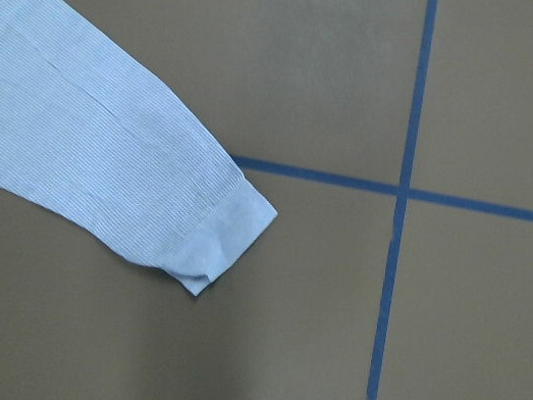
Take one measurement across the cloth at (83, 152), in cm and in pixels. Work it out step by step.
True size ≈ 15.0 cm
Edge pixels: (42, 205), (149, 72)
Size in pixels = √((149 - 42)² + (205 - 72)²) = 171 px
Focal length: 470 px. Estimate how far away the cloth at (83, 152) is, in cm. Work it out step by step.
Distance from the camera = focal length × true size / size in pixels = 470 × 15.0 / 171 = 41.2 cm
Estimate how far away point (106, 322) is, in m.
0.408
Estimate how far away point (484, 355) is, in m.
0.425
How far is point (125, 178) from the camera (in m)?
0.420
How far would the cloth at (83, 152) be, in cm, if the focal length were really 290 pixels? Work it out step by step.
Distance from the camera = focal length × true size / size in pixels = 290 × 15.0 / 171 = 25.4 cm
